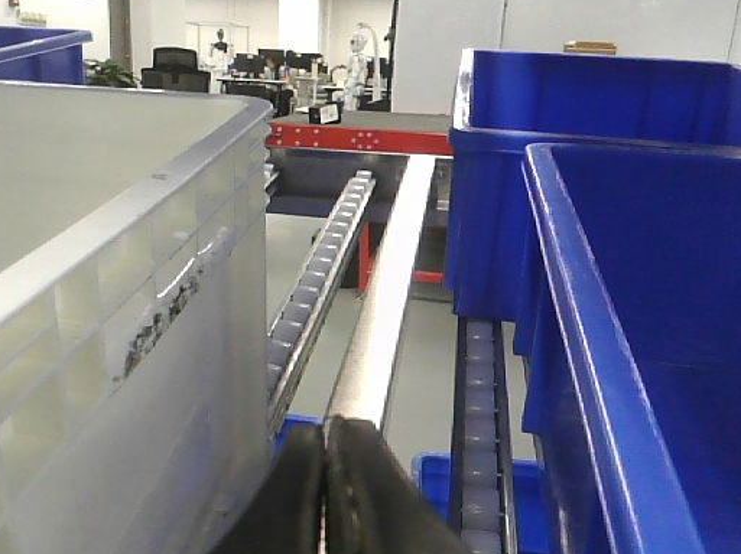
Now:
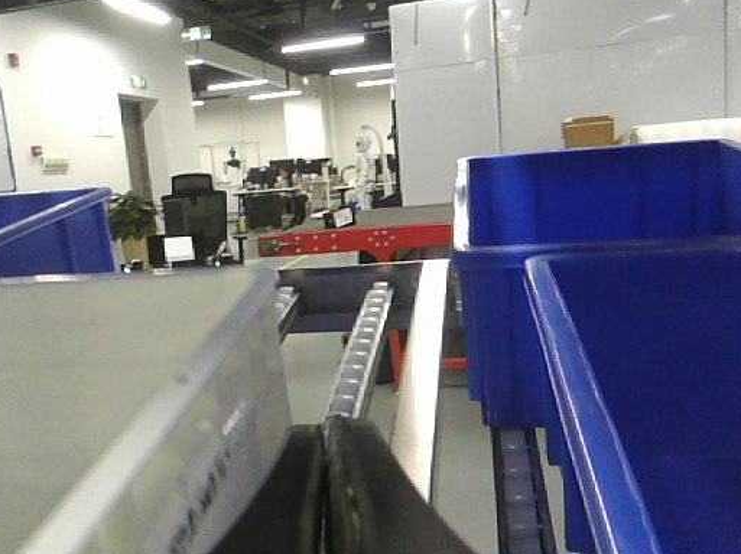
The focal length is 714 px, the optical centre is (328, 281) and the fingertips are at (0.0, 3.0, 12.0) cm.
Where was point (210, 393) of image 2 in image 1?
[189, 202]
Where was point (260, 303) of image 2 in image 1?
[250, 129]
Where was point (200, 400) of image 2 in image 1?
[178, 204]
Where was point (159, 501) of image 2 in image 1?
[125, 293]
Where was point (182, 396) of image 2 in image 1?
[161, 191]
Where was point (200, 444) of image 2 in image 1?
[174, 251]
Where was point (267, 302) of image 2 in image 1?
[257, 132]
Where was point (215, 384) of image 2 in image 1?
[195, 196]
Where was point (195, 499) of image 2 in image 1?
[163, 304]
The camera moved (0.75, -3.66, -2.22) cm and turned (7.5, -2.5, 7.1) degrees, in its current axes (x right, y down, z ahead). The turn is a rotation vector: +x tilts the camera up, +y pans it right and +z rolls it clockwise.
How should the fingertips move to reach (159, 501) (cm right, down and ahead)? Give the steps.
Match in image 1: (125, 293)
Lens distortion: small
Without the rotation = (125, 293) rotated by (-7.5, 2.5, -7.1) degrees = (165, 410)
Disparity in y = 410 − 501 = -91 px
Pixels from centre = 410 − 281 = 129 px
Depth = (focal length × move down − pixels from centre × move ahead) / disparity = (714 × (-3.66) − 129 × (-2.22)) / (-91) = (-2613.24 − (-286.38)) / (-91) = -2326.86 / (-91) = 25.6 cm
Right of the camera = (x − centre x) × depth / focal length = (159 − 328) × 25.6 / 714 = -6.1 cm
Down from the camera = (y − centre y) × depth / focal length = (501 − 281) × 25.6 / 714 = 7.9 cm
Offset = (right, down, depth) − fingertips = (-6.1, 7.9, 25.6) − (0.0, 3.0, 12.0) = (-6.1, 4.9, 13.6) cm
Would the fingertips close on that exact spot? no
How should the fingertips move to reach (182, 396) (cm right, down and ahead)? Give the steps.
Match in image 1: (161, 191)
Lens distortion: small
Without the rotation = (161, 191) rotated by (-7.5, 2.5, -7.1) degrees = (190, 304)
Disparity in y = 304 − 396 = -92 px
Pixels from centre = 304 − 281 = 23 px
Depth = (focal length × move down − pixels from centre × move ahead) / disparity = (714 × (-3.66) − 23 × (-2.22)) / (-92) = (-2613.24 − (-51.06)) / (-92) = -2562.18 / (-92) = 27.8 cm
Right of the camera = (x − centre x) × depth / focal length = (182 − 328) × 27.8 / 714 = -5.7 cm
Down from the camera = (y − centre y) × depth / focal length = (396 − 281) × 27.8 / 714 = 4.5 cm
Offset = (right, down, depth) − fingertips = (-5.7, 4.5, 27.8) − (0.0, 3.0, 12.0) = (-5.7, 1.5, 15.8) cm
Would the fingertips close on that exact spot? no
